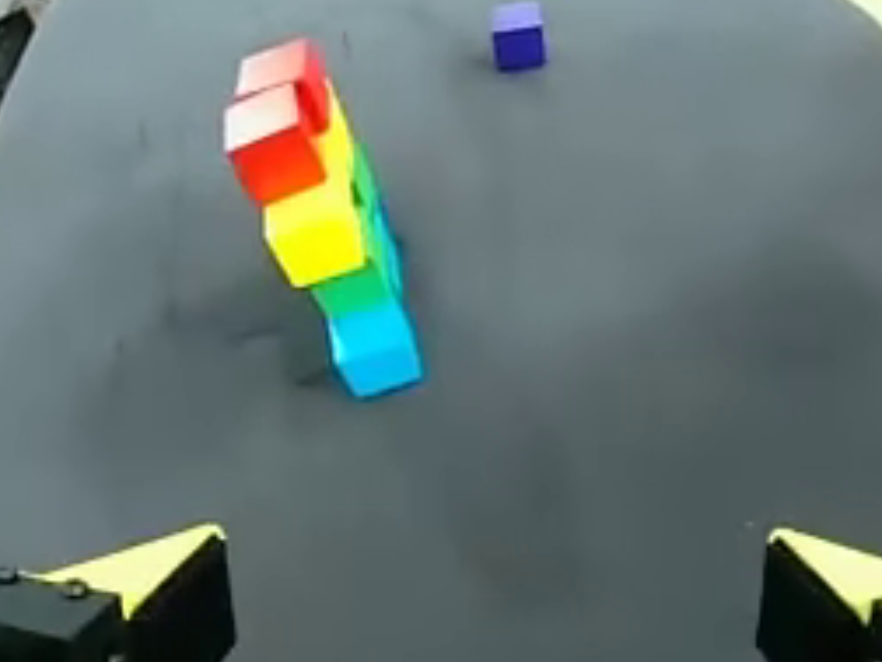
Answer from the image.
More than 1 cm wide: is that true of the yellow cube at (313, 229)?
[1] No
[2] Yes
=> 2
Between the purple cube at (516, 26) and the red cube at (267, 131), how far is it?
[1] 21.7 cm
[2] 32.4 cm
[3] 48.3 cm
[4] 72.1 cm
=> 1
Can you tell how far the red cube at (267, 131) is from the camera?
[1] 25.5 cm
[2] 103.6 cm
[3] 40.7 cm
[4] 64.9 cm
=> 1
Please tell me the depth of the purple cube at (516, 26) as seen from the camera.
[1] 42.4 cm
[2] 88.0 cm
=> 1
depth of the yellow cube at (313, 229)
[1] 26.5 cm
[2] 48.8 cm
=> 1
